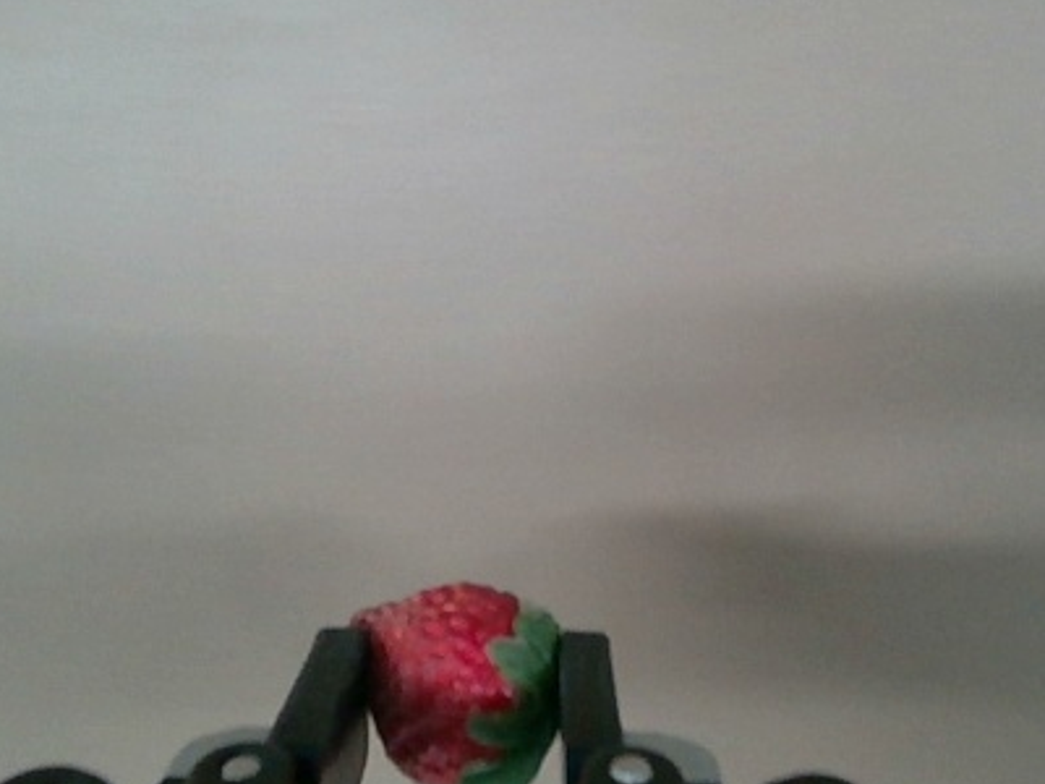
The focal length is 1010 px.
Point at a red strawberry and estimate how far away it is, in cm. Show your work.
Location: (461, 652)
Endpoints: (375, 715), (554, 677)
Size in the image = √((554 − 375)² + (715 − 677)²) = 183 px
Physical size ≈ 2.7 cm
Depth = focal length × physical size / size in the image = 1010 × 2.7 / 183 = 14.9 cm
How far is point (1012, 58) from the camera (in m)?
0.225
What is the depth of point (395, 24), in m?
0.251
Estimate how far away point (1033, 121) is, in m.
0.226
